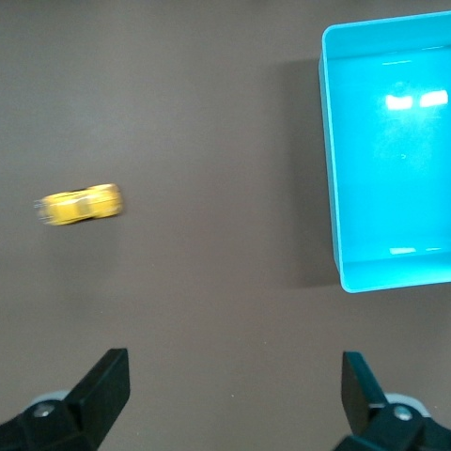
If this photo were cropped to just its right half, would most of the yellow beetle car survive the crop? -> no
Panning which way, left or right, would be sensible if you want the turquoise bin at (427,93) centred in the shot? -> right
